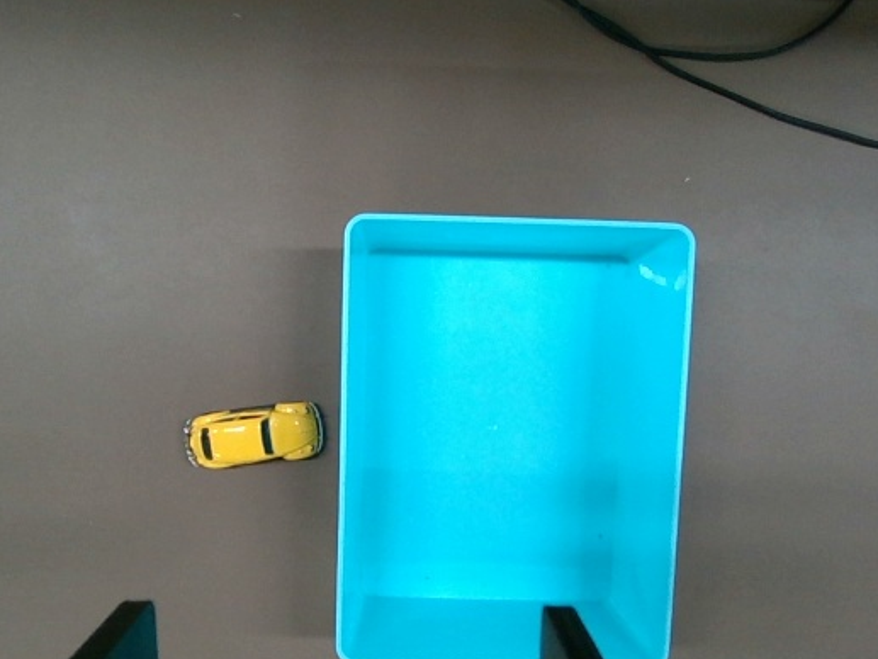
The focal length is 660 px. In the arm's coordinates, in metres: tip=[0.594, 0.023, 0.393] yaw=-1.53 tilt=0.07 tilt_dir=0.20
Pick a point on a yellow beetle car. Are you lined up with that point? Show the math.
Yellow beetle car: pixel (242, 437)
Going straight down, the gripper lands at: (386, 430)
Gap right in the picture ≈ -0.114 m
Gap up in the picture ≈ 0.001 m
Picture right, in the arm's axes = (cos(yaw), sin(yaw)) = (cos(-1.53), sin(-1.53)) = (0.041, -0.999)
Picture up, in the arm's axes = (-sin(yaw), cos(yaw)) = (0.999, 0.041)
Move = gap right · picture right + gap up · picture up = -0.114 · (0.041, -0.999) + 0.001 · (0.999, 0.041) = (-0.004, 0.114) m
Target = tip + move = (0.594, 0.023) + (-0.004, 0.114) = (0.590, 0.137) m
Distance to move = √((-0.004)² + 0.114²) = 0.114 m
Lined up (within 0.02 m)? 0.114 ≥ 0.02, so no
